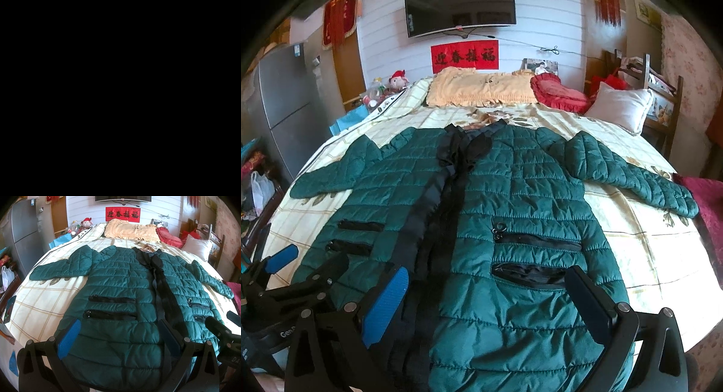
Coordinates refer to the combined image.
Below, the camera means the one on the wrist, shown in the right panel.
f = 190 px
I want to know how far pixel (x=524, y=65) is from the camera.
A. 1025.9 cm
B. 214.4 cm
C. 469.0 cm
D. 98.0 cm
D
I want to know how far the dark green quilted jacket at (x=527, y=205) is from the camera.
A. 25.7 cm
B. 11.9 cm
A
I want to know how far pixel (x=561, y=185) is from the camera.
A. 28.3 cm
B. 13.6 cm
A
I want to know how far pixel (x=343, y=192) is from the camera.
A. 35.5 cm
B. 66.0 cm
A
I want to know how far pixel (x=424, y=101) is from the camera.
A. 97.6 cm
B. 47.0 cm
A
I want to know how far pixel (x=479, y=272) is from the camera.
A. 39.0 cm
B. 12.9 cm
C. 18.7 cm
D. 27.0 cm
C
